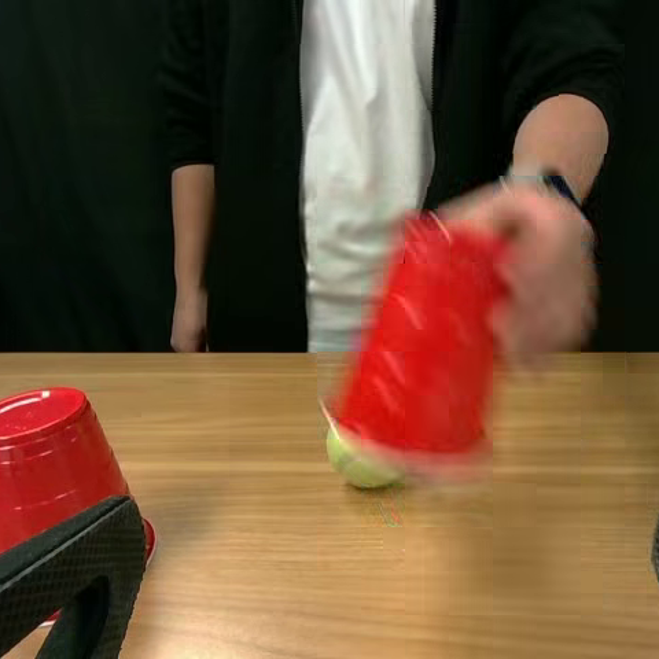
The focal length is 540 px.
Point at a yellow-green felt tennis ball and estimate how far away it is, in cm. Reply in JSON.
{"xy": [364, 472], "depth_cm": 39.6}
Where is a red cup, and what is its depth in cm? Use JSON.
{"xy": [40, 459], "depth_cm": 27.7}
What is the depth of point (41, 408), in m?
0.30
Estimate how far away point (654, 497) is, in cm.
38.6
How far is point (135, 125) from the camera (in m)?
0.76
